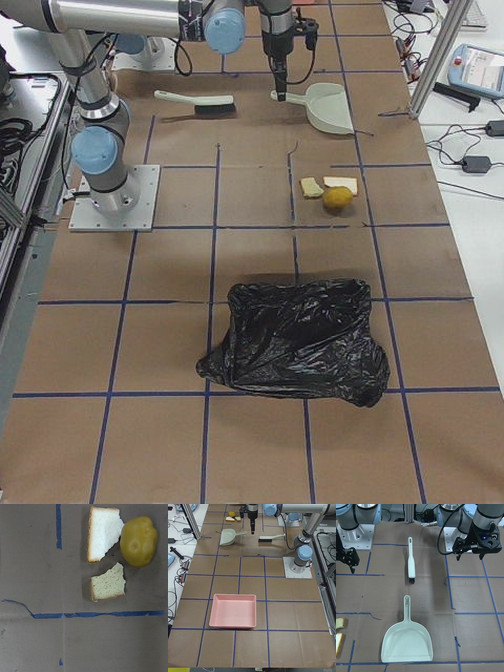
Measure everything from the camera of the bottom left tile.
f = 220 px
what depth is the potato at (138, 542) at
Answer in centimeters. 38.9 centimeters
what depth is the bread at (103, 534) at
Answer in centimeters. 42.2 centimeters
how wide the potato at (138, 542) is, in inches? 2.5 inches
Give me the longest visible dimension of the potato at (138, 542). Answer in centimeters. 9.2 centimeters
